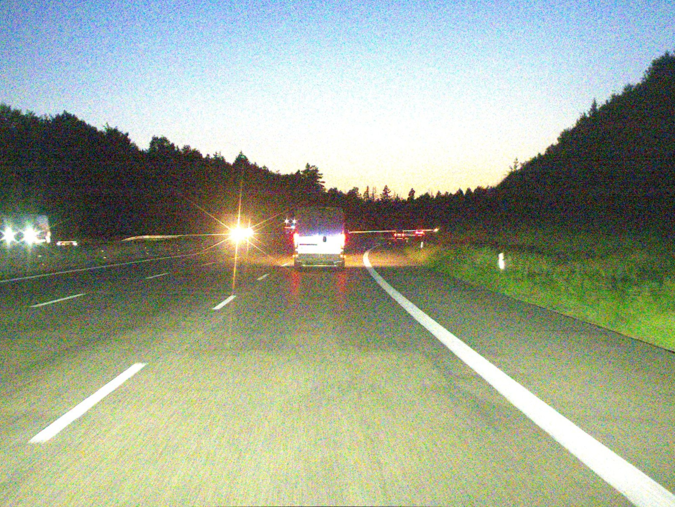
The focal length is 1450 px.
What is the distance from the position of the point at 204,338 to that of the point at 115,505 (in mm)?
12609

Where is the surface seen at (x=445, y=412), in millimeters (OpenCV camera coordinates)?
(946, 1382, 12732)

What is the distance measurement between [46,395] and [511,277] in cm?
2821

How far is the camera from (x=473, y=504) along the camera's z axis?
831 centimetres

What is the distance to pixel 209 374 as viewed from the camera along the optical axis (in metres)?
15.7

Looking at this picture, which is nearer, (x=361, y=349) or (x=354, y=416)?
(x=354, y=416)

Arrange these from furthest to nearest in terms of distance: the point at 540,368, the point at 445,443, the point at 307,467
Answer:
the point at 540,368 > the point at 445,443 > the point at 307,467

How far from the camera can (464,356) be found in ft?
59.6

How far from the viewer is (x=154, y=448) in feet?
33.9

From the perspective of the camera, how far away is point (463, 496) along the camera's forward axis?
339 inches

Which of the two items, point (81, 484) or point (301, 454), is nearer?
point (81, 484)

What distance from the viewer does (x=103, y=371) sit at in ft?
52.3

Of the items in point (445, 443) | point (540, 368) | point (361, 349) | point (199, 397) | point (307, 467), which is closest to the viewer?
point (307, 467)

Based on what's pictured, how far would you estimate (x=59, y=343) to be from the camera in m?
19.6

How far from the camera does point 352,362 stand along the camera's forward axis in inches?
682

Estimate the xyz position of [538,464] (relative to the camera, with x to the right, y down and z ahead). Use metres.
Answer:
(1.36, 1.42, 9.81)

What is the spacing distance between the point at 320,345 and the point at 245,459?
968cm

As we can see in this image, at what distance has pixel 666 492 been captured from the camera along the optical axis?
8.83m

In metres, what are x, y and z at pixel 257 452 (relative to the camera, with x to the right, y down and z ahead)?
(-0.57, 1.40, 10.25)

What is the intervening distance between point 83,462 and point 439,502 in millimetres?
2698

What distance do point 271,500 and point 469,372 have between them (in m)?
7.94

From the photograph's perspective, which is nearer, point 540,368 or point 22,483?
point 22,483

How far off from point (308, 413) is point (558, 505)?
4392mm
